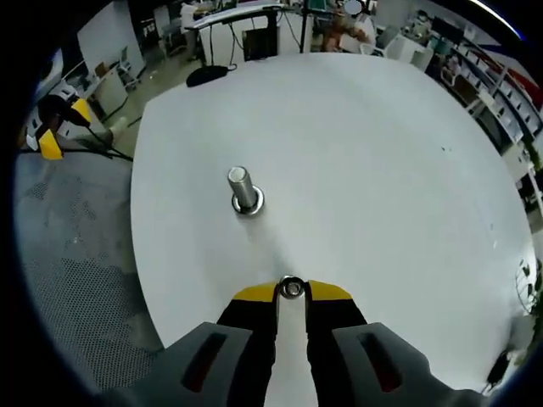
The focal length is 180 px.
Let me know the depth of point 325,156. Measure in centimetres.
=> Roughly 24.1 cm.
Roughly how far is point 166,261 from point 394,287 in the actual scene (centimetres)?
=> I get 27.7 cm.
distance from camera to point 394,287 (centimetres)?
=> 16.8 cm, roughly.
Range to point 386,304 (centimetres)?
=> Roughly 15.9 cm from the viewpoint.
